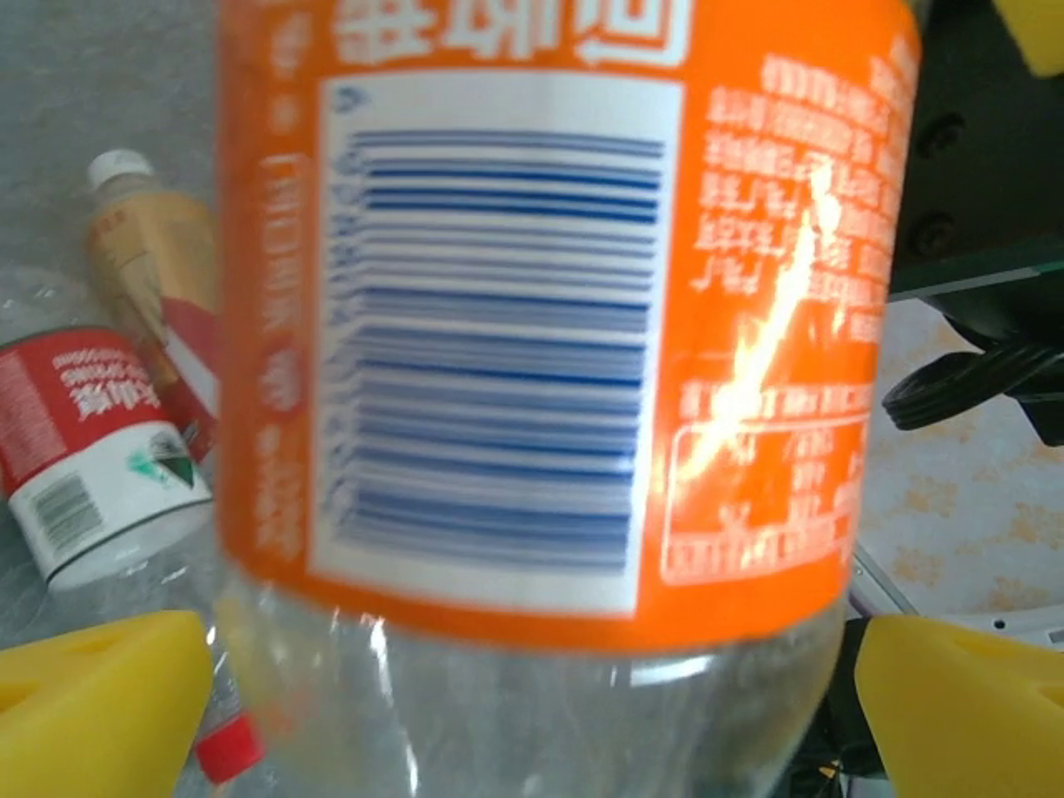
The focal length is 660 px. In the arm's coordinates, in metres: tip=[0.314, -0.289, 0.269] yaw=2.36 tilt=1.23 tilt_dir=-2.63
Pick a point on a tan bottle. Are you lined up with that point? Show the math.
Tan bottle: at (160, 275)
Going straight down, the gripper lands at: (532, 642)
Error right in the image ≈ -0.076 m
Error up in the image ≈ 0.206 m
Image right, in the arm's axes = (cos(yaw), sin(yaw)) = (cos(2.36), sin(2.36)) = (-0.710, 0.704)
Image up, in the arm's axes = (-sin(yaw), cos(yaw)) = (-0.704, -0.710)
Move = error right × image right + error up × image up = -0.076 × (-0.710, 0.704) + 0.206 × (-0.704, -0.710) = (-0.091, -0.200) m
Target = tip + move = (0.314, -0.289) + (-0.091, -0.200) = (0.223, -0.489) m
Length of the move = √((-0.091)² + (-0.200)²) = 0.220 m
Lined up (within 0.02 m)? 0.220 ≥ 0.02, so no
